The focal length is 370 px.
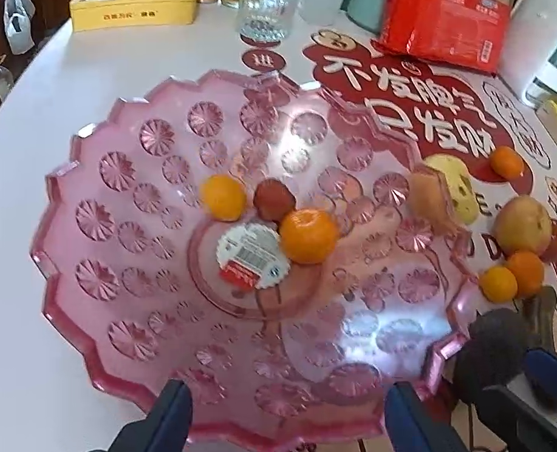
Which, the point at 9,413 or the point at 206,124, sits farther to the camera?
the point at 206,124

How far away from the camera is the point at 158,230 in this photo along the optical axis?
0.833 ft

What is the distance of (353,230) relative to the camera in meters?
0.291

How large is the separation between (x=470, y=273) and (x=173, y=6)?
1.622 ft

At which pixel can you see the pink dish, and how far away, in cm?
(85, 271), 18.8 cm

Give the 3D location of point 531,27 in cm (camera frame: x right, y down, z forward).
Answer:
(47.7, -41.8, 53.0)

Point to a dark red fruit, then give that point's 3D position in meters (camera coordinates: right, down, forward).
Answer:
[273, 198], at (-0.004, -0.021, 0.284)

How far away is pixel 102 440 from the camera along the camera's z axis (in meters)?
0.179

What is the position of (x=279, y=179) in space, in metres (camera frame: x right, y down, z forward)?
(0.001, -0.038, 0.308)

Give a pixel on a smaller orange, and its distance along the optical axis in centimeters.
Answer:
(225,195), 27.7 centimeters

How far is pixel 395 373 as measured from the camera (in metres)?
0.182

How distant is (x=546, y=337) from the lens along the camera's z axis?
256 mm

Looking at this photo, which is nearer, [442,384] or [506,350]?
[506,350]

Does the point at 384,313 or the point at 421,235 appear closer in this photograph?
the point at 384,313

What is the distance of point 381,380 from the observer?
0.589ft

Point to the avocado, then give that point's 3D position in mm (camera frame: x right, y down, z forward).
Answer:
(496, 347), at (154, 79, 220)

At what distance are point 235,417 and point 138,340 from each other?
68 mm

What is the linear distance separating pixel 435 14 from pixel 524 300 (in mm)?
445

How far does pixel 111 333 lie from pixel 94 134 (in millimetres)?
140

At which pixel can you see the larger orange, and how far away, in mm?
(310, 237), 247 mm

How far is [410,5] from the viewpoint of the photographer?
1.564 ft

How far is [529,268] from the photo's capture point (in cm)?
29.0
